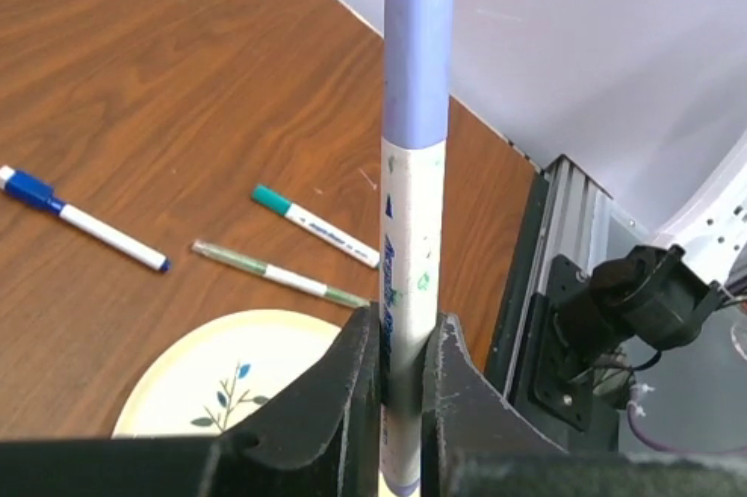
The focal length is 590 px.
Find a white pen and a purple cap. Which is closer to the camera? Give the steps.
White pen: at (21, 185), depth ≈ 35.1 cm
Purple cap: at (418, 21), depth ≈ 9.2 cm
Compare the depths: 9.2 < 35.1
Closer: purple cap
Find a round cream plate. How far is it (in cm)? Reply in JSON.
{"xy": [212, 379], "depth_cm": 36.3}
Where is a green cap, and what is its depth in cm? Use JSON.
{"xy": [263, 195], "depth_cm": 46.4}
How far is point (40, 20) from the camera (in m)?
0.435
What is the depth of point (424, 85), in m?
0.097
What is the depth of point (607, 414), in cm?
57.7
